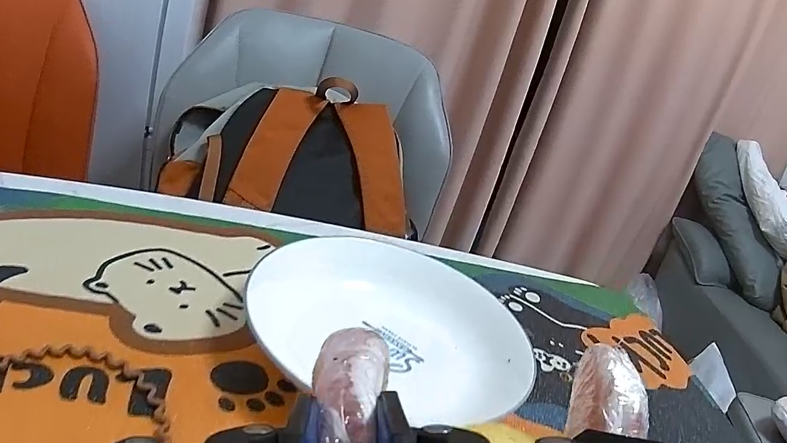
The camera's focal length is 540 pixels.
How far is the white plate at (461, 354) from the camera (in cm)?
36.8
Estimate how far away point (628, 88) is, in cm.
157.0
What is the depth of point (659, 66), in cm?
154.1
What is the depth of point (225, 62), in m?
0.819
